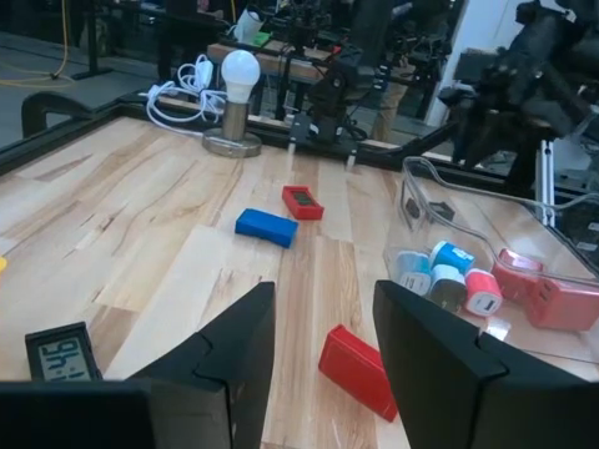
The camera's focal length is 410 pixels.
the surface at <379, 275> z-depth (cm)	42.2
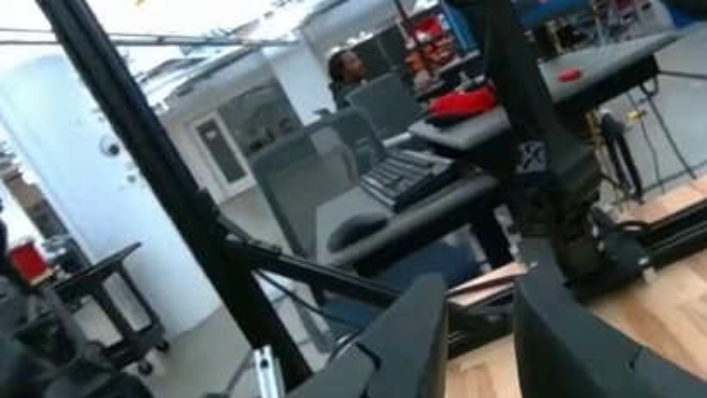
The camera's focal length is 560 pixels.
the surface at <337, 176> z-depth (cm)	200.4
